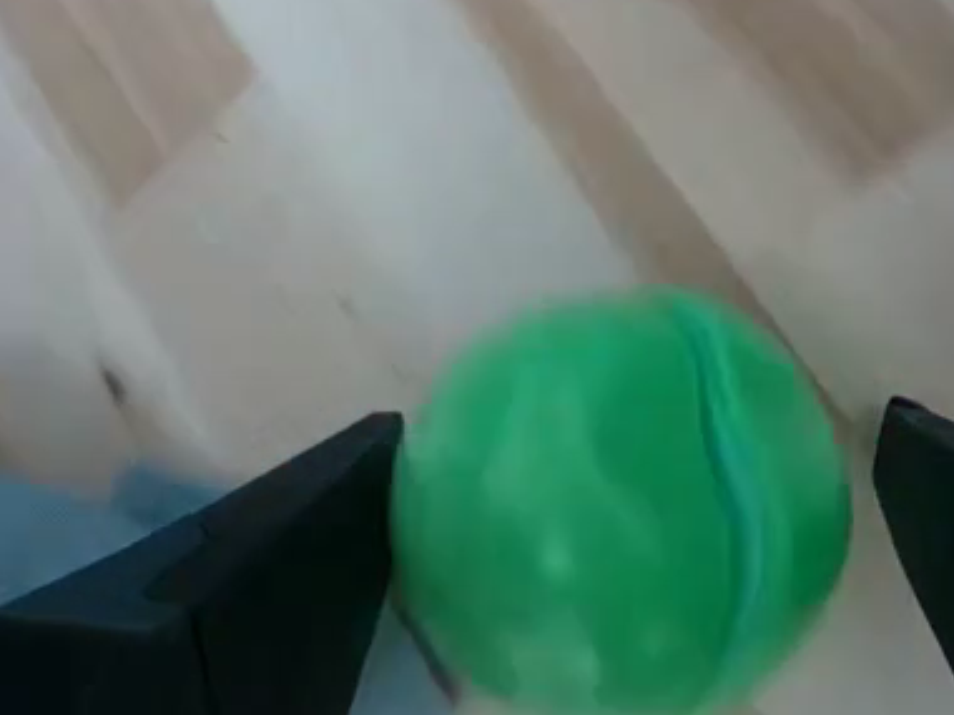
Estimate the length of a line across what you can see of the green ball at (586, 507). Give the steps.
Real size ≈ 5.2 cm
Edge pixels: (391, 516), (848, 495)
Size in the image = √((848 - 391)² + (516 - 495)²) = 457 px
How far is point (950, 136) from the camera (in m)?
0.11
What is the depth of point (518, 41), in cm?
13.1
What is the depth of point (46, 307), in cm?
15.7
